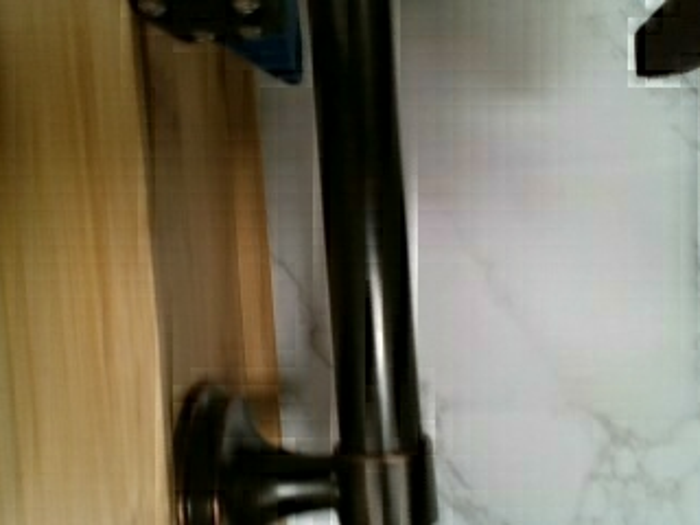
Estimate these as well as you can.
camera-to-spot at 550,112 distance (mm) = 249
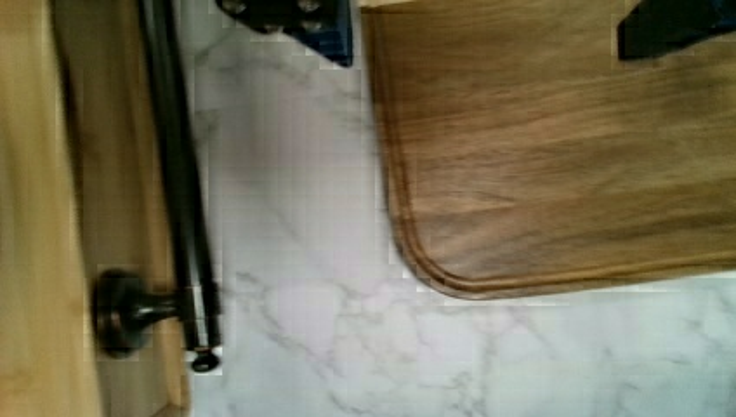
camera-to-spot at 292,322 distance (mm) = 394
